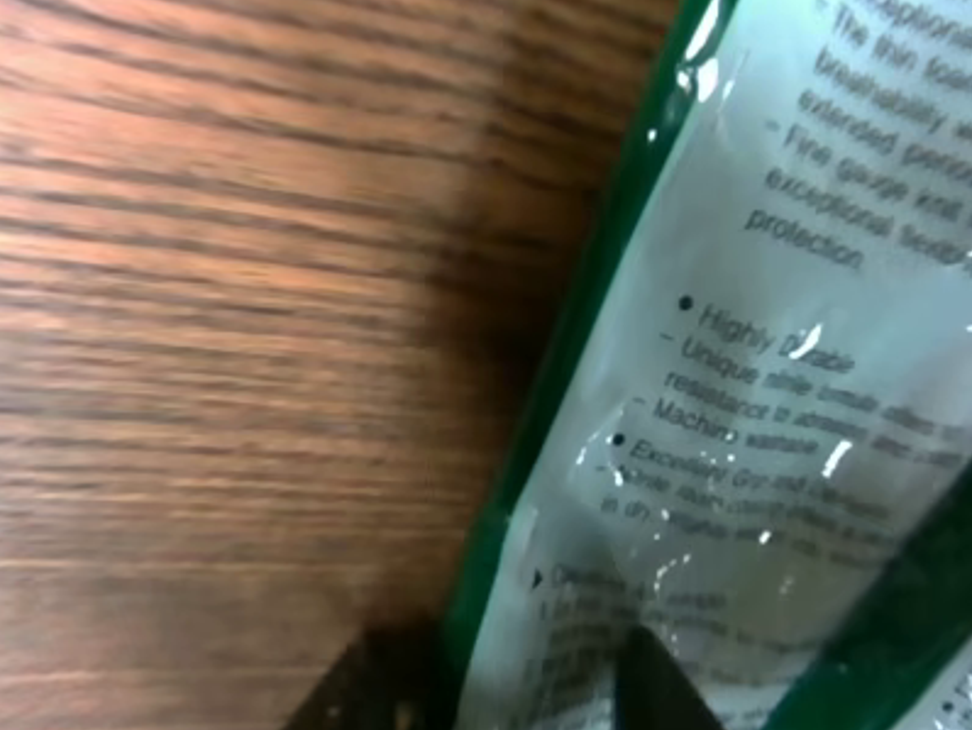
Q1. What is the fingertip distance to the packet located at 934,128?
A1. Something like 76 millimeters.

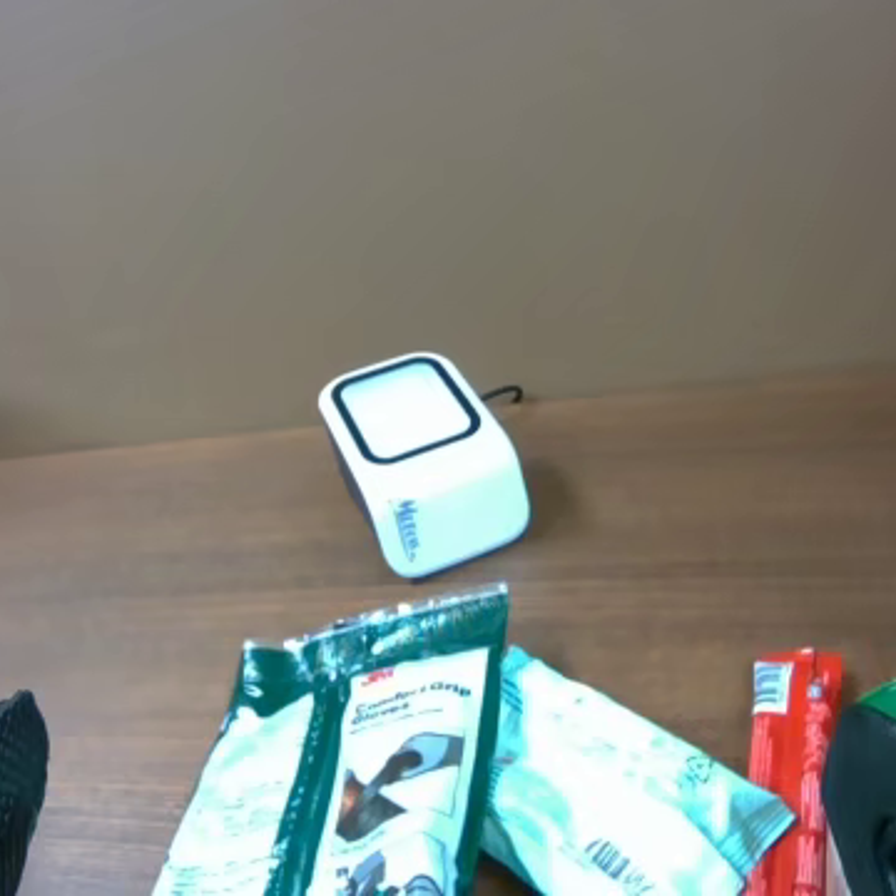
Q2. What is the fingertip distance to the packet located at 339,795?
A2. Something like 220 millimeters.

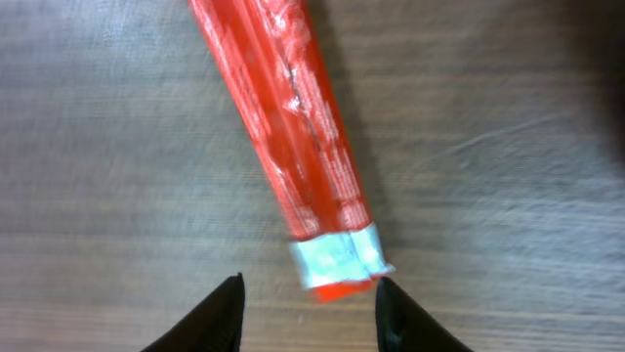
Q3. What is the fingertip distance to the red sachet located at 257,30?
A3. Something like 75 millimeters.

